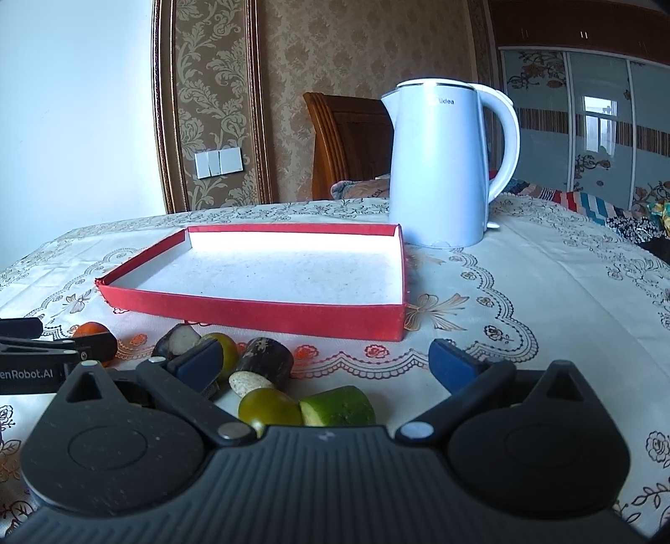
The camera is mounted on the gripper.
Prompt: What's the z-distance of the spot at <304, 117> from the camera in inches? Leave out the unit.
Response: 50.1

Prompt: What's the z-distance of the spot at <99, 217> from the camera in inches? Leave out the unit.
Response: 34.9

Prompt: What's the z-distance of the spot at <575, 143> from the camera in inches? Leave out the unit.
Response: 92.4

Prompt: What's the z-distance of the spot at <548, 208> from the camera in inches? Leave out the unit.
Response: 23.5

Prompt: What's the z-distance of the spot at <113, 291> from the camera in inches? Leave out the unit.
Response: 10.9

